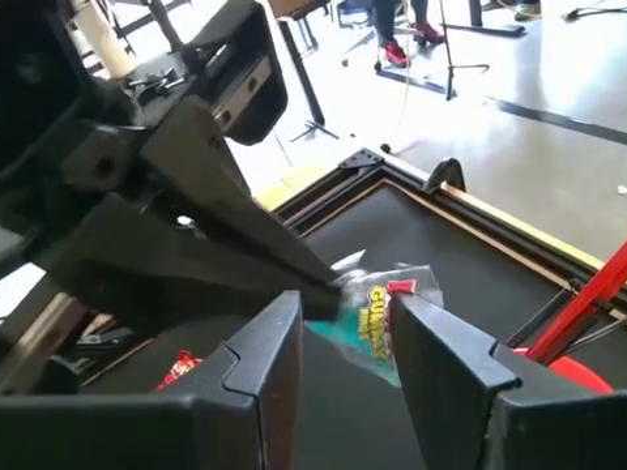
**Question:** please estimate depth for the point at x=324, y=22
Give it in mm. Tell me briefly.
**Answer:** The z-distance from the camera to the point at x=324, y=22 is 3321 millimeters.

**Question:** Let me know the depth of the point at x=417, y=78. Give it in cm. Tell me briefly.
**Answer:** In this image, the depth of the point at x=417, y=78 is roughly 290.8 centimeters.

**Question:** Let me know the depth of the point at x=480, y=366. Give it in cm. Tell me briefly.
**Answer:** Looking through the camera, the point at x=480, y=366 is about 6.6 centimeters away.

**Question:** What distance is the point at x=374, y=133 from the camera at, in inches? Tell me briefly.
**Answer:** The point at x=374, y=133 is at a depth of 101.1 inches.

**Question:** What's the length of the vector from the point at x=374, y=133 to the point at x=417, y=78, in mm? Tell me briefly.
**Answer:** Straight-line distance, the point at x=374, y=133 to the point at x=417, y=78: 668 millimeters.

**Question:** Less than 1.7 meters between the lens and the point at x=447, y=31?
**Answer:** no

